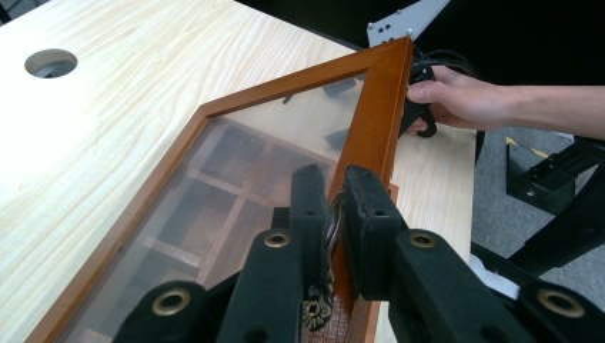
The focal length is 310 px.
Point x=22, y=153 to point x=30, y=255, how far (metres)? No need to be exact.
Answer:
0.11 m
Which sits closer to the camera, point x=437, y=190 or point x=149, y=260, in this frame?
Answer:
Point x=149, y=260, by the look of it.
depth of point x=22, y=153
Measure in metres. No need to be exact.
Answer:
Depth: 0.29 m.
Of point x=30, y=255 and point x=102, y=80, which one is farther from the camera?
Answer:
point x=102, y=80
Seen from the camera, which is farther off, point x=139, y=27 or point x=550, y=195?
Answer:
I'd go with point x=550, y=195.
Determine the distance from point x=149, y=260 to point x=550, y=195. Measure in metres. No need to be exact.
Answer:
About 1.76 m.
how far apart point x=139, y=27 and point x=102, y=80
Measure in metres. No need to be exact.
Answer:
Just about 0.11 m.
